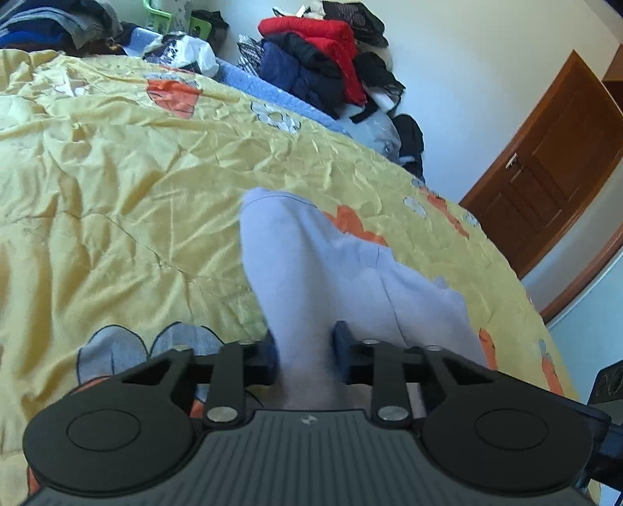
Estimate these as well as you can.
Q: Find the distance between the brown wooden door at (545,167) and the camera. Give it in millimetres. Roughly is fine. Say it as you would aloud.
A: one thousand five hundred twenty-eight millimetres
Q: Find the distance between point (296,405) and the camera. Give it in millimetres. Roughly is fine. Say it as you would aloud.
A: one hundred nine millimetres
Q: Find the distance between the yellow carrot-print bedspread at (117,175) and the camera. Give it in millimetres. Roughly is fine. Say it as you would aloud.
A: one hundred seventy-eight millimetres
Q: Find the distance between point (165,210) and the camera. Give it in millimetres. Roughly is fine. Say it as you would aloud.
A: one hundred eighty-four millimetres
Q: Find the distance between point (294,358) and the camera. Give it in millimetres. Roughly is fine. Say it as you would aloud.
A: one hundred eighteen millimetres
